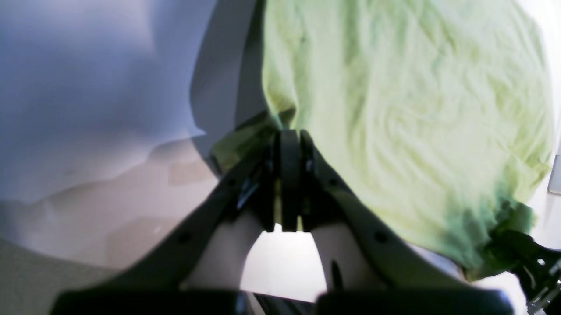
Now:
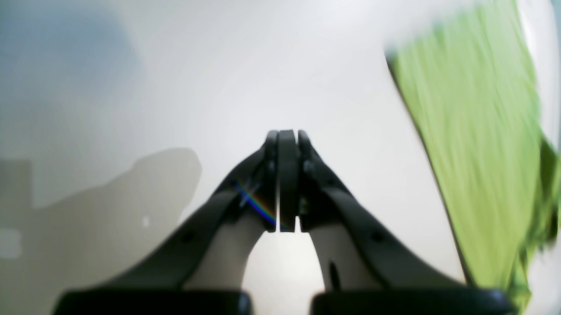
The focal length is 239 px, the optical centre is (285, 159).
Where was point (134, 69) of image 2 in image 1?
out of view
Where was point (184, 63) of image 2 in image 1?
out of view
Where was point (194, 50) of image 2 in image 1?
out of view
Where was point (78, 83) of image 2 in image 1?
out of view
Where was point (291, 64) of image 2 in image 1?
out of view
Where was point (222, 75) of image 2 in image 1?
out of view
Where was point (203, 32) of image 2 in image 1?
out of view
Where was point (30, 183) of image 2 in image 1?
out of view
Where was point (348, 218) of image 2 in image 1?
on the gripper
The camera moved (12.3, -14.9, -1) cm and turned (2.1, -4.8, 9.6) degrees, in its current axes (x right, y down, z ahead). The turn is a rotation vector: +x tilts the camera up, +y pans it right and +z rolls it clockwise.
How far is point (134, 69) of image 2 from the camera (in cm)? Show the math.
In image 1: out of view, so can't triangulate
Depth by eye ≈ 15.3 cm
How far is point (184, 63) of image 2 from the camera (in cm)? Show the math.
In image 1: out of view, so can't triangulate
Depth by eye ≈ 16.6 cm
